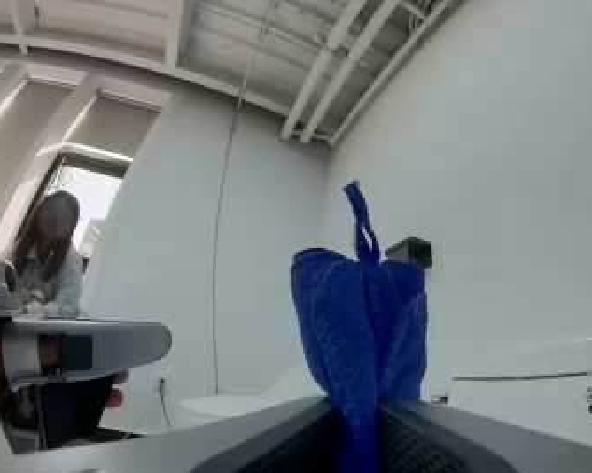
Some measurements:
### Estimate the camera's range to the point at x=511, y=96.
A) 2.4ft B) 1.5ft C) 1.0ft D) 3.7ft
A

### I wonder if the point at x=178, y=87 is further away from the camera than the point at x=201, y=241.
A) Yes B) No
A

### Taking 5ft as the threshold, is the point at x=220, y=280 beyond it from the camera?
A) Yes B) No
A

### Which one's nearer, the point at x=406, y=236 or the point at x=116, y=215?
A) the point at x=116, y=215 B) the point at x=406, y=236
B

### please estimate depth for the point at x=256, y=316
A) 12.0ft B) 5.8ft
B

